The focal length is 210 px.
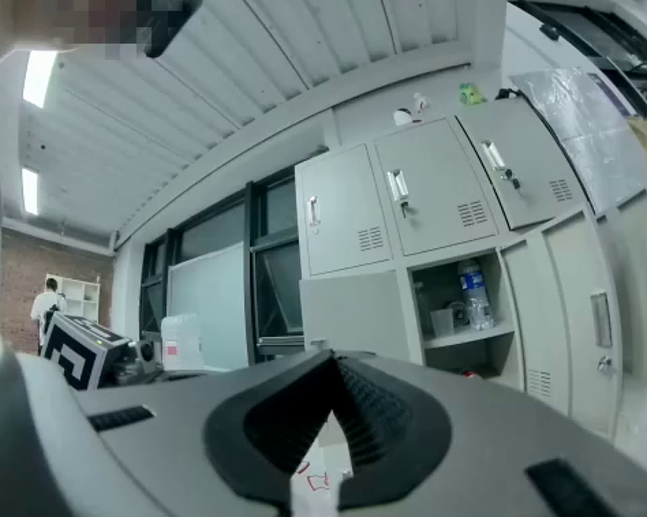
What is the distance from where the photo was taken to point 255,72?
1130 millimetres

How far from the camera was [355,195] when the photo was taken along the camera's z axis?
24.62 inches

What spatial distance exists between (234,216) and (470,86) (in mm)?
2278

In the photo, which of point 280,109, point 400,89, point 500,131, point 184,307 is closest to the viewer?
point 500,131

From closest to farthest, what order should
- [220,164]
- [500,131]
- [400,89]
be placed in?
[500,131]
[400,89]
[220,164]

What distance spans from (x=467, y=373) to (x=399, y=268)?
447 millimetres

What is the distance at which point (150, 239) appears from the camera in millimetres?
2911

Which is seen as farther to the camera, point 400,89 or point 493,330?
point 400,89

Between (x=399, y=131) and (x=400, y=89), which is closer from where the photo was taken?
(x=399, y=131)

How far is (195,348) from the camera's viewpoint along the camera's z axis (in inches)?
48.78

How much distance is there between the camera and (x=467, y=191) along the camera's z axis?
0.473m

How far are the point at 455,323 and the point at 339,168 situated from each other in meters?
0.663

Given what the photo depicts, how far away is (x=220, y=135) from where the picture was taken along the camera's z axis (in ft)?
5.380

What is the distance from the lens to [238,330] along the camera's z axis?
5.872 ft

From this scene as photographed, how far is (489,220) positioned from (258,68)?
1.674 metres

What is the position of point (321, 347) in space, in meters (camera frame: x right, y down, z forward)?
(-0.006, 0.208, 0.463)

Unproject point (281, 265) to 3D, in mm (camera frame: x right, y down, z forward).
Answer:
(-357, 60, 1749)

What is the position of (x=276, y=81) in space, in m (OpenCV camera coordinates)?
(-0.369, -1.325, 1.229)

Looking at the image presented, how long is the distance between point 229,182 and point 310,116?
42.07 inches

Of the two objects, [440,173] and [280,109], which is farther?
[280,109]

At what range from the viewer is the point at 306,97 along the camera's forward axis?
1.355 m

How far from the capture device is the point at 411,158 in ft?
1.839

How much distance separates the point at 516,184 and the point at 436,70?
1.329 m
